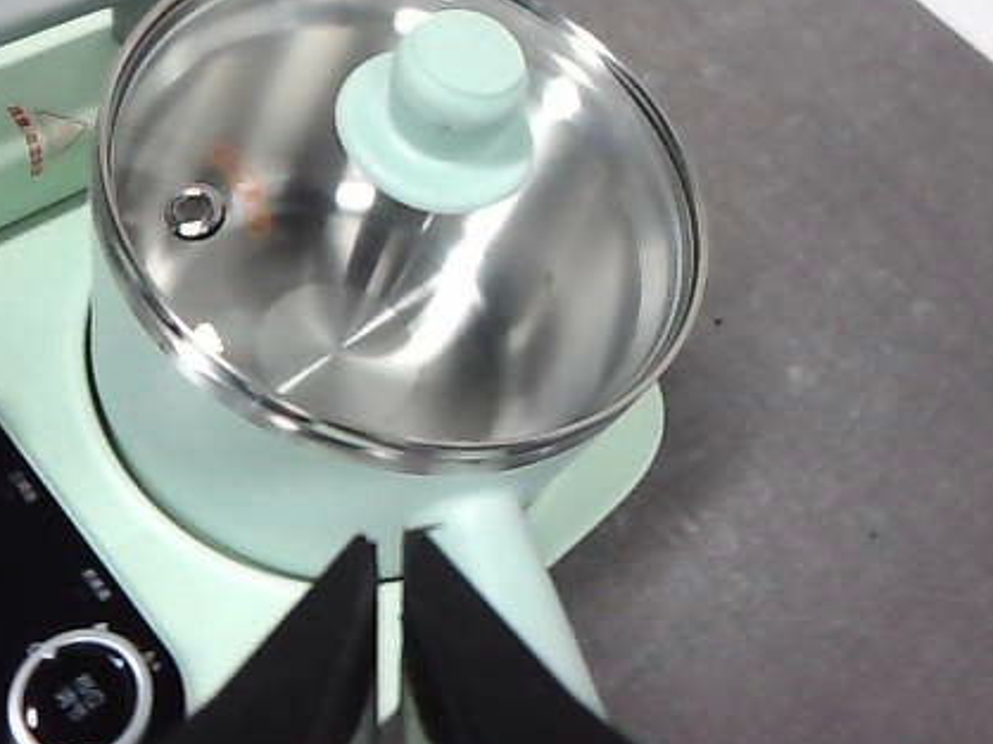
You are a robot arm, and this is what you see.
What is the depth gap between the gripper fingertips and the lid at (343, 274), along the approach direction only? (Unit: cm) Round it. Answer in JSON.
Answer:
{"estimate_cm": 21}
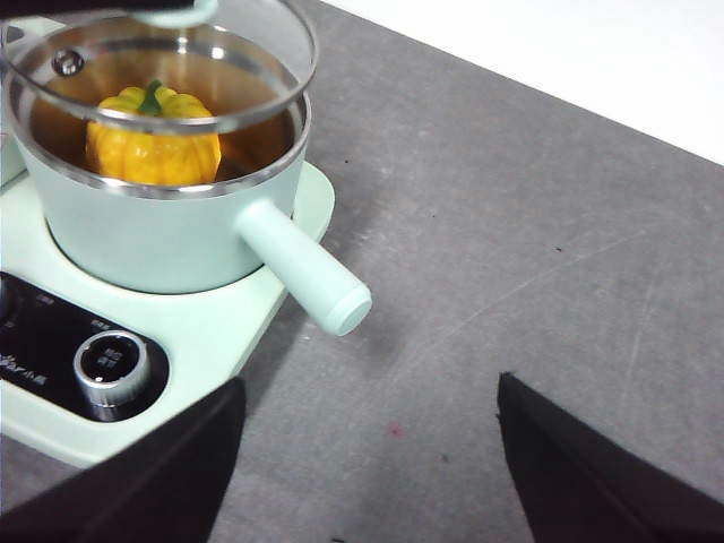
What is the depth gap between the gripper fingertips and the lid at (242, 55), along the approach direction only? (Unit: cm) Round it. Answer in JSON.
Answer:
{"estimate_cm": 25}
